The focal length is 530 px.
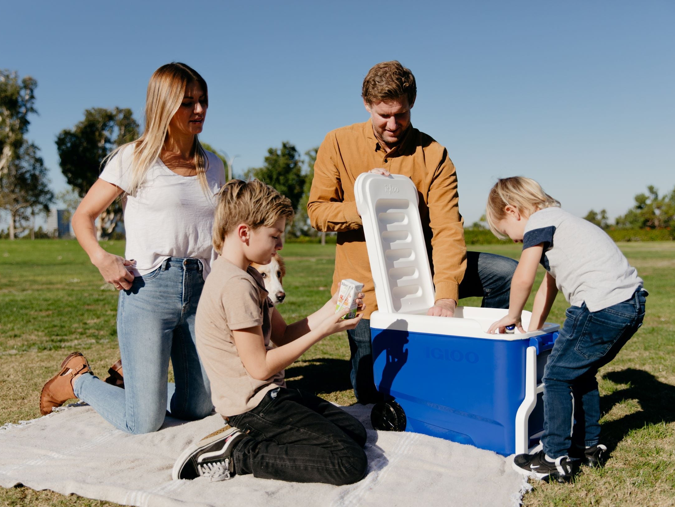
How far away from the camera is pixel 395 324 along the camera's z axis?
315cm

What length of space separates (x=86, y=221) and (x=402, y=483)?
2.28 m

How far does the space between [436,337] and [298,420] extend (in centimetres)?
88

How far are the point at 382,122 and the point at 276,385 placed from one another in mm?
1812

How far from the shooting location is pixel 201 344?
2.73 metres

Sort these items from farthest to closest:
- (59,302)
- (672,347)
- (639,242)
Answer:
(639,242) → (59,302) → (672,347)

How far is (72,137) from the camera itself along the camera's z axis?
51.3m

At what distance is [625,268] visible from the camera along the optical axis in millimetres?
2662

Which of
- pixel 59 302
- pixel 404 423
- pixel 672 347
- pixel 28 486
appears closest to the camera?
pixel 28 486

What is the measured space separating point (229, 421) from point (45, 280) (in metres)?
14.1

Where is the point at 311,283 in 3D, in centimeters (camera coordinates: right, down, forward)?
(-67, 77, 1383)

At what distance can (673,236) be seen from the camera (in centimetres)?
5424

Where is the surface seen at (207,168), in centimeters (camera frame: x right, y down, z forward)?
(-86, -56, 354)

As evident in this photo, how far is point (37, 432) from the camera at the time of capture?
3.21 meters

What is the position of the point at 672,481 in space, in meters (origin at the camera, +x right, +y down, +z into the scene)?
(1.56, 1.06, 2.50)

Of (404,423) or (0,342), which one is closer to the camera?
(404,423)

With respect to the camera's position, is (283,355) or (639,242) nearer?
(283,355)

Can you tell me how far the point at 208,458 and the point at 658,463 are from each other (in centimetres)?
227

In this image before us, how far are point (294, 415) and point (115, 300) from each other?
8820mm

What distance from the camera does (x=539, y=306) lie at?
2.94 meters

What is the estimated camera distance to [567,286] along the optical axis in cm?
274

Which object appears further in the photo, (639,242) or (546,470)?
(639,242)

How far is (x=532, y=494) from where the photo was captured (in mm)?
2409
